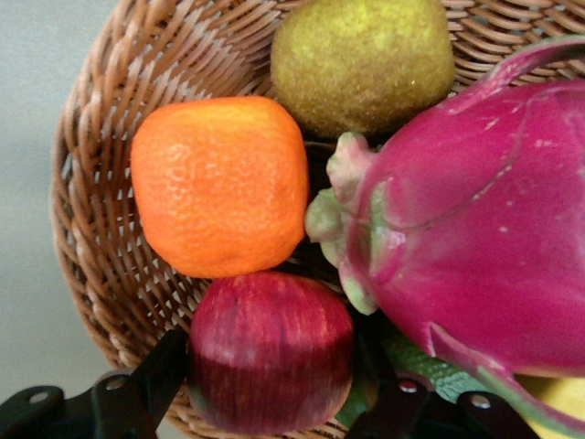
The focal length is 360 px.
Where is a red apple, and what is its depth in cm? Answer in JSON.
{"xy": [271, 345], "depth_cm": 12.3}
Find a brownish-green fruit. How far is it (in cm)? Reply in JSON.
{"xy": [358, 66], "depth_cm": 11.7}
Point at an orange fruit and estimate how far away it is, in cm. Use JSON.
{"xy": [218, 164], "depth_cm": 11.5}
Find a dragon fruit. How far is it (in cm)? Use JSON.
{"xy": [450, 229], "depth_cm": 9.5}
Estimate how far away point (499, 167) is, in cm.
9.1
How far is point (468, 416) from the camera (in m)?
0.097
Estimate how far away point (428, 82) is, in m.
0.122
